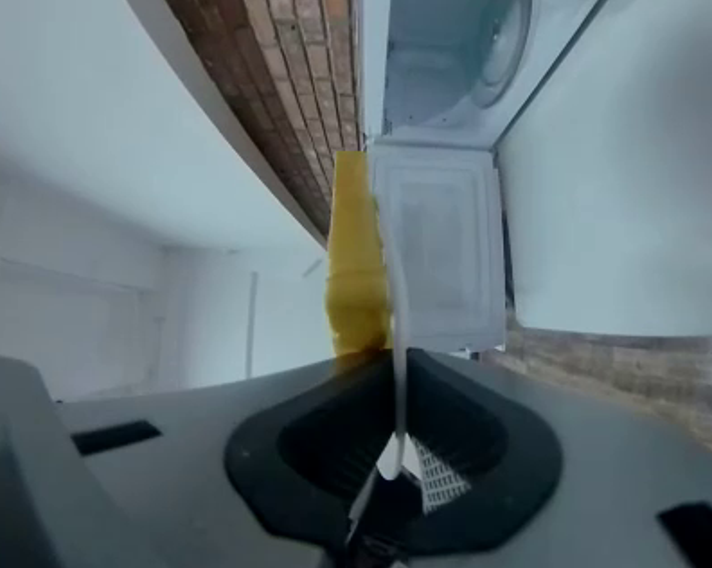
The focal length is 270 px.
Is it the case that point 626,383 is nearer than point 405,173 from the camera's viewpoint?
No

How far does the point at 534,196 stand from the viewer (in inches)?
12.78

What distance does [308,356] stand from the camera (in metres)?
2.57

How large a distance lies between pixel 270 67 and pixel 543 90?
667mm

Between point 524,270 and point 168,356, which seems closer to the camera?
point 524,270

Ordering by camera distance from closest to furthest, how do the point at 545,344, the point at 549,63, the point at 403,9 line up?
the point at 549,63, the point at 403,9, the point at 545,344

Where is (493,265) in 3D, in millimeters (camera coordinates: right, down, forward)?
(228, -25, 418)

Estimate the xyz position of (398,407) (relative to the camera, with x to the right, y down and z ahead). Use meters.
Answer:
(0.016, 0.051, 0.111)

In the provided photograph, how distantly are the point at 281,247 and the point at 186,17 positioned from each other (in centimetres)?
206.2

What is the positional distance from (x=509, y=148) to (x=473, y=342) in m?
0.34

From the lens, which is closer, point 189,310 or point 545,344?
point 545,344

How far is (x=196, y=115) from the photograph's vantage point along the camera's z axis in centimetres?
59.8

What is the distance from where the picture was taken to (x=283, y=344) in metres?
2.60

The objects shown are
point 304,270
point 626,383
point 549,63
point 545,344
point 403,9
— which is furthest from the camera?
point 304,270

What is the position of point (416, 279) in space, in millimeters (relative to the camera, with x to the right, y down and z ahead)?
(95, -5, 431)

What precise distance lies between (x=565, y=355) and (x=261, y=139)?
175.2 cm

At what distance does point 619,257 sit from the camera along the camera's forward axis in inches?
7.36

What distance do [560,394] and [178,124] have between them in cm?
92.4

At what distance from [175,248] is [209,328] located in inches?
36.32

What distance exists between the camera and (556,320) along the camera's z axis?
0.986 feet

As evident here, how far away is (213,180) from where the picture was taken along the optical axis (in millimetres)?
1023

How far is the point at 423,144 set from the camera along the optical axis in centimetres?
41.8

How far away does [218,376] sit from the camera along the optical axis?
2620 millimetres
